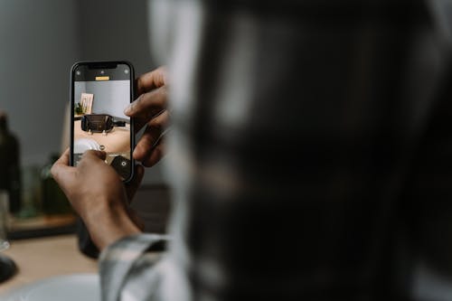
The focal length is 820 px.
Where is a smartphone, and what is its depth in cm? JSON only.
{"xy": [102, 113], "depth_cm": 95.9}
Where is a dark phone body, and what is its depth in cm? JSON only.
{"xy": [108, 70], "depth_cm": 98.0}
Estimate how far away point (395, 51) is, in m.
0.566
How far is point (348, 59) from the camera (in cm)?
56.4
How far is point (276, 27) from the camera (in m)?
0.562
